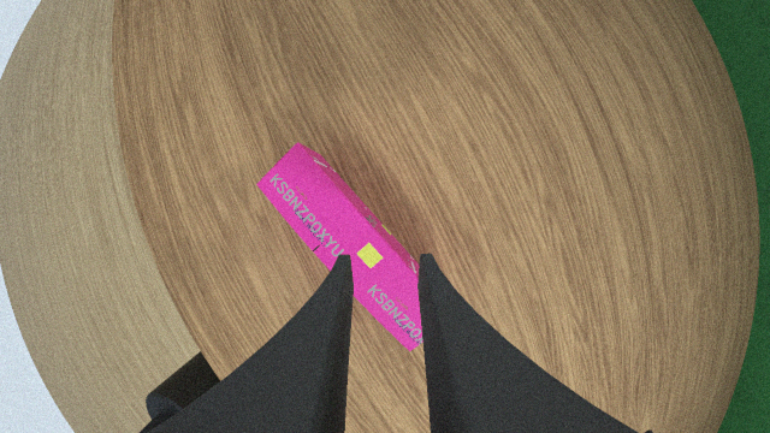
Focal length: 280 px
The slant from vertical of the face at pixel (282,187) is 90°.
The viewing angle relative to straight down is 4°.
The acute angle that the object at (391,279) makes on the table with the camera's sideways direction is 48°.
